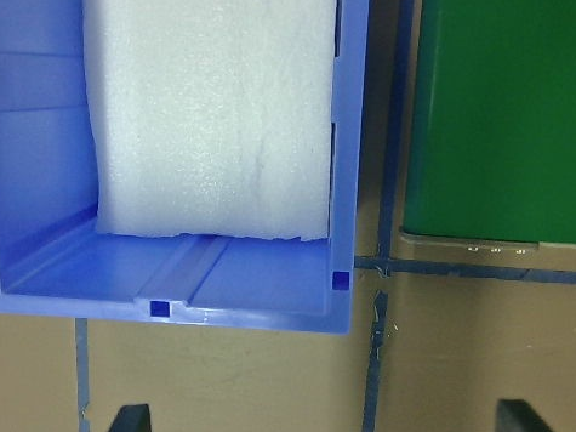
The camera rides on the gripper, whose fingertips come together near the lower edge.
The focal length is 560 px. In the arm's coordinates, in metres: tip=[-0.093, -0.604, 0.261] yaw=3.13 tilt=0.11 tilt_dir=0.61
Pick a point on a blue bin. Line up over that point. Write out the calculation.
Blue bin: at (44, 259)
Spot straight below the gripper: (324, 276)
Gap right in the picture ≈ -0.174 m
Gap up in the picture ≈ -0.001 m
Picture right, in the arm's axes = (cos(yaw), sin(yaw)) = (cos(3.13), sin(3.13)) = (-1.000, 0.012)
Picture up, in the arm's axes = (-sin(yaw), cos(yaw)) = (-0.012, -1.000)
Move = gap right · picture right + gap up · picture up = -0.174 · (-1.000, 0.012) + (-0.001) · (-0.012, -1.000) = (0.174, -0.001) m
Goal = tip + move = (-0.093, -0.604) + (0.174, -0.001) = (0.081, -0.605) m
Length of the move = √(0.174² + (-0.001)²) = 0.174 m
Lined up before moving (within 0.02 m)? 0.174 ≥ 0.02, so no
